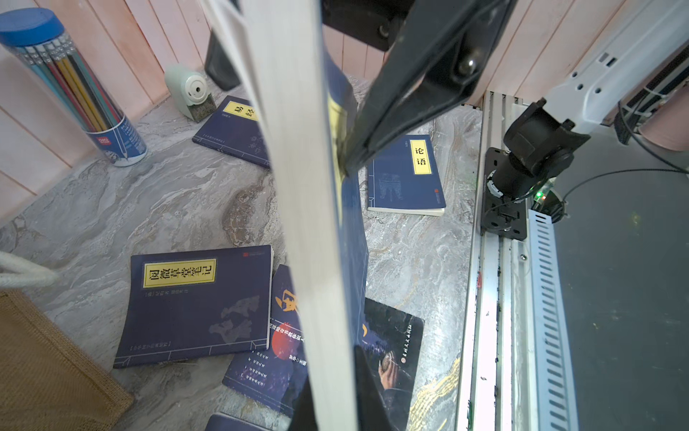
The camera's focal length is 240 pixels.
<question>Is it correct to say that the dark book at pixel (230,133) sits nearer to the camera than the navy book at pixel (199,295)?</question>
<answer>No.</answer>
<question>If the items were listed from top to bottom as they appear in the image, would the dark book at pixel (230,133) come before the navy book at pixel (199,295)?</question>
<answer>Yes.</answer>
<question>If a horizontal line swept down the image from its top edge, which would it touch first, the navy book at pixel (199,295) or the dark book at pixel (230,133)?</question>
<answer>The dark book.</answer>
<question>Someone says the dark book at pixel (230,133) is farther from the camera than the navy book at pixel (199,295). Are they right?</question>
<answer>Yes.</answer>
